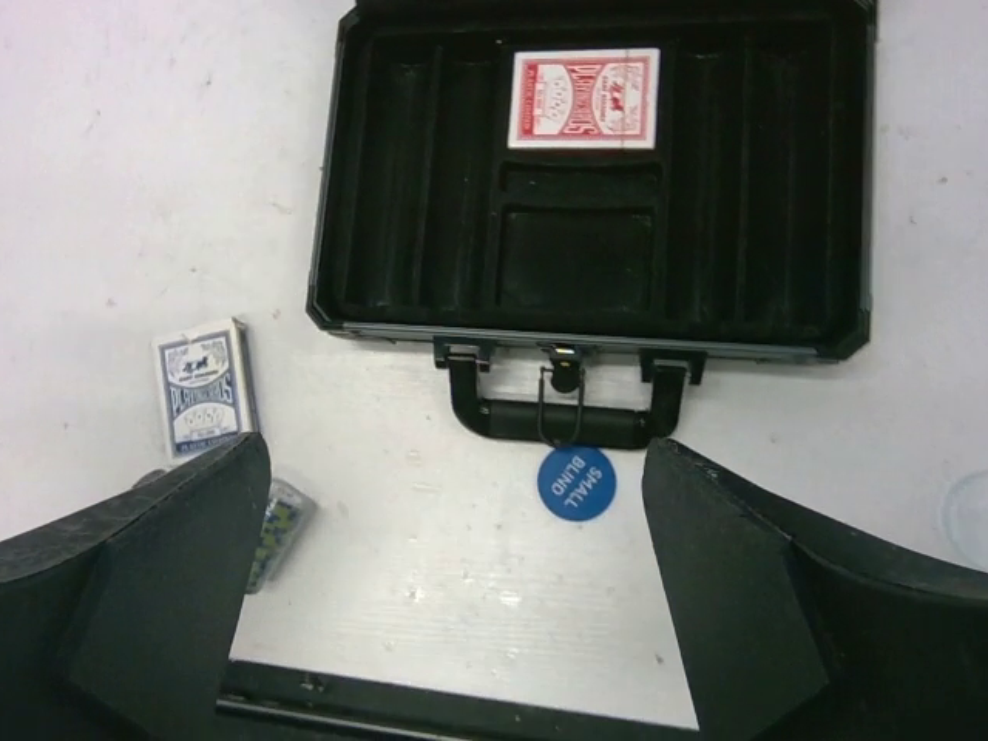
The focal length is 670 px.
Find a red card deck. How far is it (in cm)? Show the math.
Pixel: (584, 96)
Edge pixels: (511, 98), (656, 98)
Span in the image = 656 − 511 = 145 px
Actual span ≈ 8.9 cm
Depth = focal length × actual span / span in the image = 670 × 8.9 / 145 = 41.1 cm
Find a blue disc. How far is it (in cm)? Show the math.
Pixel: (575, 483)
Edge pixels: (538, 487), (617, 482)
Span in the image = √((617 − 538)² + (487 − 482)²) = 79 px
Actual span ≈ 4.9 cm
Depth = focal length × actual span / span in the image = 670 × 4.9 / 79 = 41.6 cm
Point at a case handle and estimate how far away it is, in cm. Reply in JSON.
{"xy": [564, 414], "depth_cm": 40.5}
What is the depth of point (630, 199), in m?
0.413
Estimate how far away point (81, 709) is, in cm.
7.7
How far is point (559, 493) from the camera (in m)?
0.421
